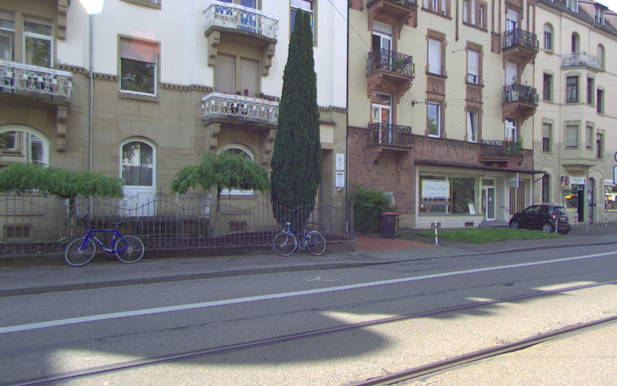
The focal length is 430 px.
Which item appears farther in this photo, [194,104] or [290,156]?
[194,104]

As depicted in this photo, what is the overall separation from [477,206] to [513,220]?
7.49 ft

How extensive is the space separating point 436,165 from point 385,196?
24.2 ft

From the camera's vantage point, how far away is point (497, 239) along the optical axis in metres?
18.0

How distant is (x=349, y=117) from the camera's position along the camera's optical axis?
850 inches

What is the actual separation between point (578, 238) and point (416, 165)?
828 cm

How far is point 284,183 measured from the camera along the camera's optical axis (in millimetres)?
13152

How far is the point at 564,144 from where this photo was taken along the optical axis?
106 ft

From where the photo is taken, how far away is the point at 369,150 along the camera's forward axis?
2177 cm

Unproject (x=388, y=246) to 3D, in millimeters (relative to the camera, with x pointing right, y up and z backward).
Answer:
(2658, -1728, -14477)

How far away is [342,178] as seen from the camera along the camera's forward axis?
21.0 meters

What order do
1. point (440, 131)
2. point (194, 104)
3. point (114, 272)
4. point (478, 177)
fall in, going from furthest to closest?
point (478, 177) > point (440, 131) > point (194, 104) > point (114, 272)

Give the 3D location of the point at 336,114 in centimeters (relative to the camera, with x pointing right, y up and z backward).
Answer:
(132, 364, -2077)

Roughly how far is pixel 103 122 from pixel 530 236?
1821cm

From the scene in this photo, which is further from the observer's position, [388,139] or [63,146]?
[388,139]

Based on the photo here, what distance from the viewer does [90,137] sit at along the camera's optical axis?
14981mm

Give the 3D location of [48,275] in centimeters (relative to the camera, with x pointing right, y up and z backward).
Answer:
(-489, -149, -773)

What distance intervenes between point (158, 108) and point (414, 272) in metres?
11.7

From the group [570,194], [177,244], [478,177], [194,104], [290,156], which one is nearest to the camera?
[177,244]

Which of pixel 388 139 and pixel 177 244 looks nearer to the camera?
pixel 177 244

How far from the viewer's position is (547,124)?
3199 centimetres

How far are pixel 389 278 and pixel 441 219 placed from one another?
17.6 meters

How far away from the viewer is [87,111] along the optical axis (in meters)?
14.9
